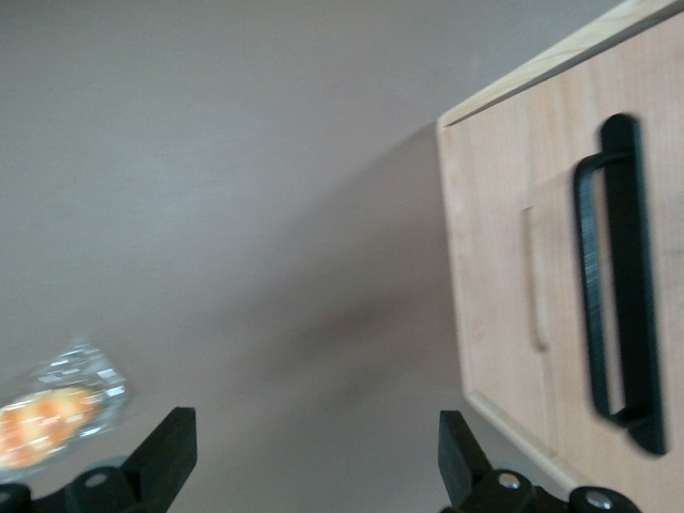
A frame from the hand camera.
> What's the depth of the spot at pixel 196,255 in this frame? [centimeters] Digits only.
43.0
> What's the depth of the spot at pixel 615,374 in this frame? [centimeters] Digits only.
27.1
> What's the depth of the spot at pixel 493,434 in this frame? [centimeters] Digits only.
52.7
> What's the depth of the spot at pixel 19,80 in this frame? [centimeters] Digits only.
38.2
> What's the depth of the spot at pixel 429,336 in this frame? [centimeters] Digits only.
49.3
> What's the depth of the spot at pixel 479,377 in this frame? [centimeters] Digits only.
47.3
